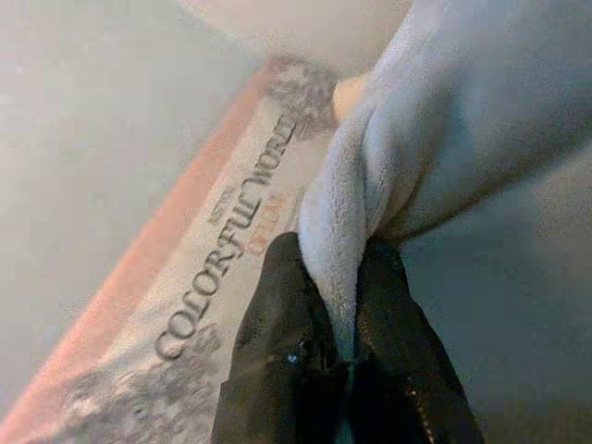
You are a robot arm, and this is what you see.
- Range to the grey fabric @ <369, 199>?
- The depth is 76 millimetres.
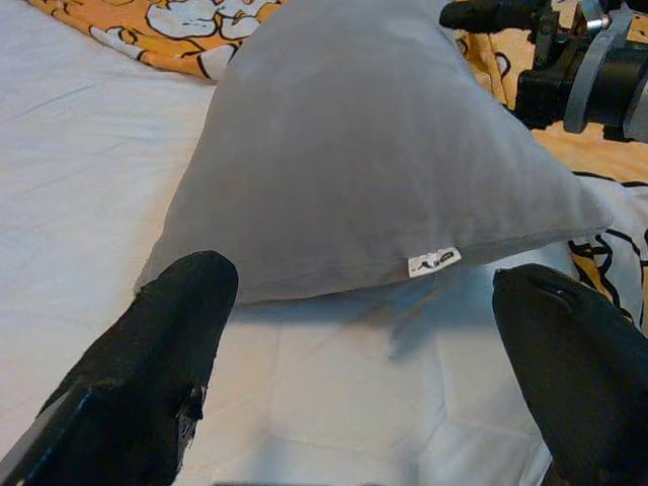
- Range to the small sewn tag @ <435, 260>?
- The depth is 232 millimetres.
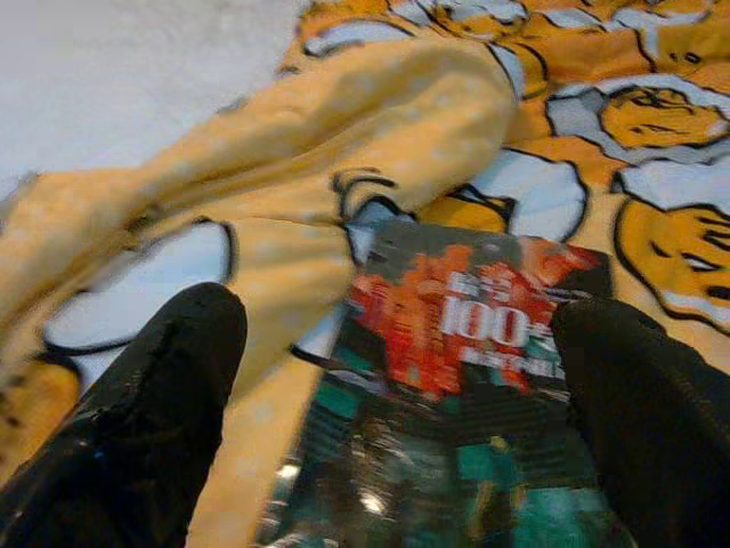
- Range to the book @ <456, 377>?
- The depth is 227 millimetres.
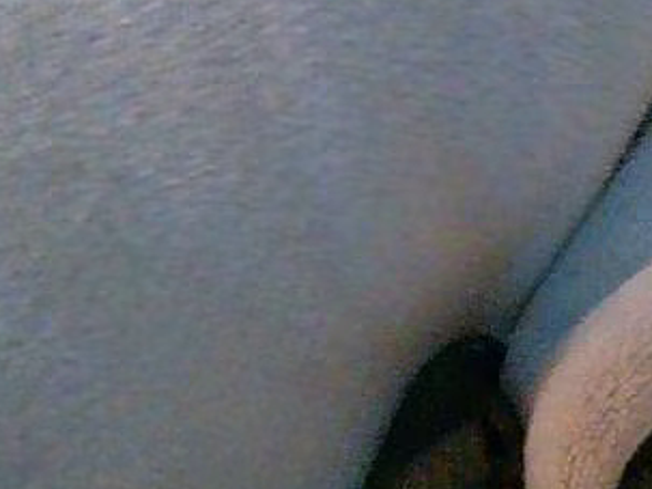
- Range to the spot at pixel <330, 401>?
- The depth is 74 millimetres.
